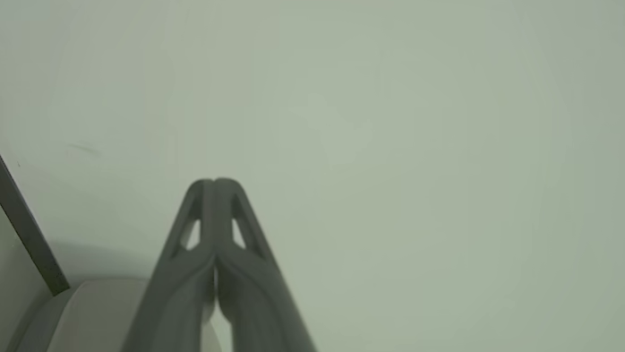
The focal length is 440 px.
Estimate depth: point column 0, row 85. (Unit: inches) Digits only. 20.2
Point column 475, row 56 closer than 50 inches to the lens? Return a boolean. True
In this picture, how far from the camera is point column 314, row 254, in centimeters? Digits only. 73.8
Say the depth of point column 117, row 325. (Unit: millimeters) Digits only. 626
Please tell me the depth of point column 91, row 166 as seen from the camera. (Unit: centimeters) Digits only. 60.8
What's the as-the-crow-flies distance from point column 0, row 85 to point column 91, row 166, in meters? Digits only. 0.170
